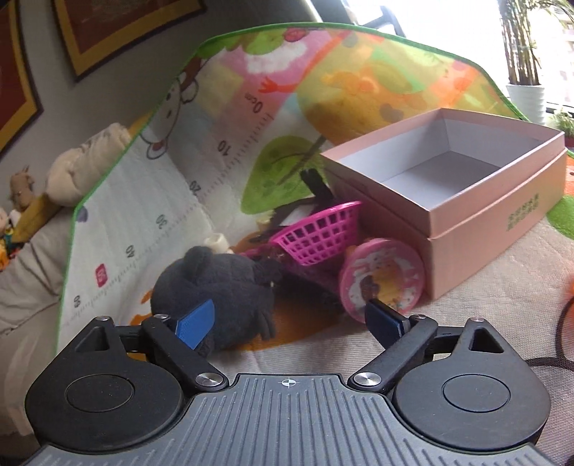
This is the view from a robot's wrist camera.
Can you estimate how far point <97, 226> is from the black plush located at <219, 286>? In cm, please. A rough figure will do.

Approx. 60 cm.

Less than 7.4 cm between the lens and the open pink box located at <466, 222>?

No.

the small white bottle located at <219, 244> further from lens than the round pink tin located at <382, 283>

Yes.

I need to know which of the black plush located at <219, 286> and point <487, 92> is farther from the camera.

Point <487, 92>.

Under 9 cm from the camera, point <343, 294>?

No.

Point <324, 90> or point <97, 226>: which one is nearer the camera?

Point <324, 90>.

Quick one: depth of point <379, 330>? In cm, please. A rough figure will do.

Approx. 12 cm.

Which object lies further away from the lens, point <406, 140> or point <366, 35>?

Point <366, 35>.

